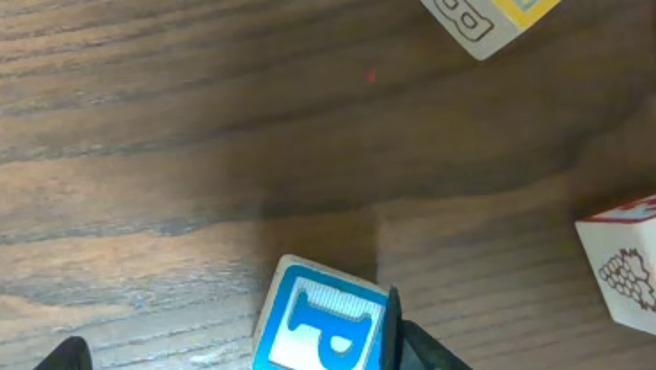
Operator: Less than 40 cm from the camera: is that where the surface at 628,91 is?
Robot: Yes.
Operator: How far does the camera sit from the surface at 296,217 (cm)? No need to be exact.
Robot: About 17 cm.
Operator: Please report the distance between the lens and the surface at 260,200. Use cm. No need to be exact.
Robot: Its depth is about 17 cm.
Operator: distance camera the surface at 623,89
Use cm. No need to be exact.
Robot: About 19 cm from the camera.
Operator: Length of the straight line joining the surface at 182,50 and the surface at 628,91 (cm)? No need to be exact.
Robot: Straight line: 13 cm.
